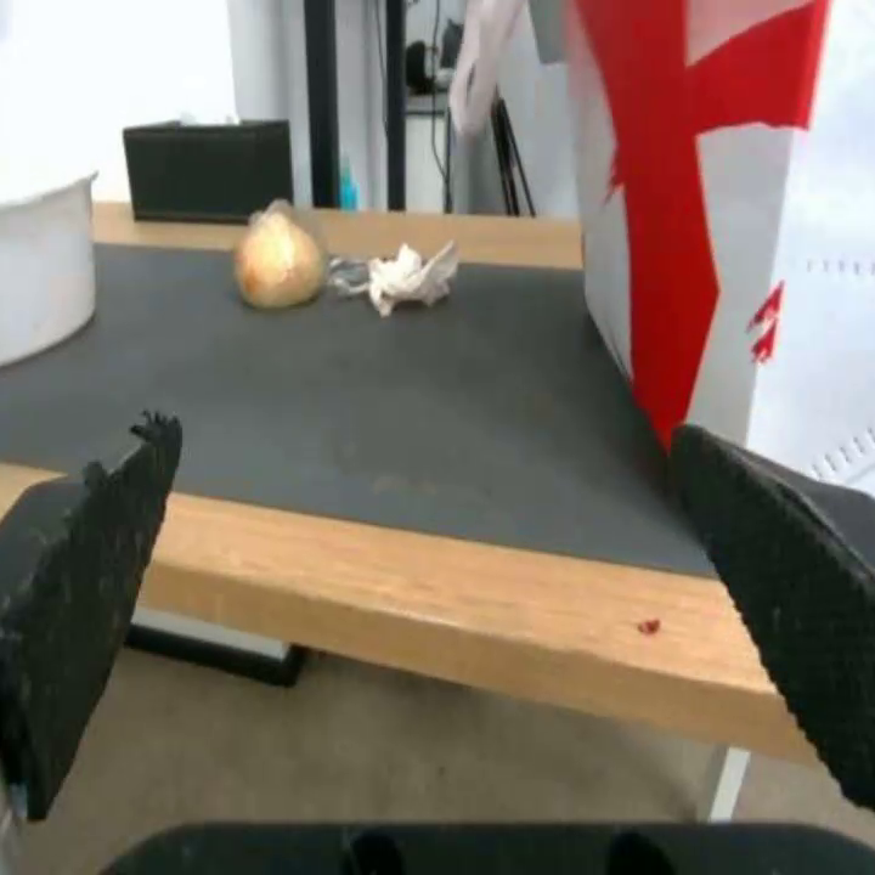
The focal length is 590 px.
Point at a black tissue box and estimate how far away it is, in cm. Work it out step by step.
Location: (191, 171)
Edges: (127, 174), (290, 171)
Apparent size = sqrt((290 - 127)**2 + (174 - 171)**2) = 163 px
Real size ~ 22.9 cm
Depth = focal length * real size / apparent size = 590 * 22.9 / 163 = 82.9 cm
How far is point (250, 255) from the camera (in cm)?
52.5
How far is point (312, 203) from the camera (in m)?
1.07
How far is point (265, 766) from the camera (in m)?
1.12
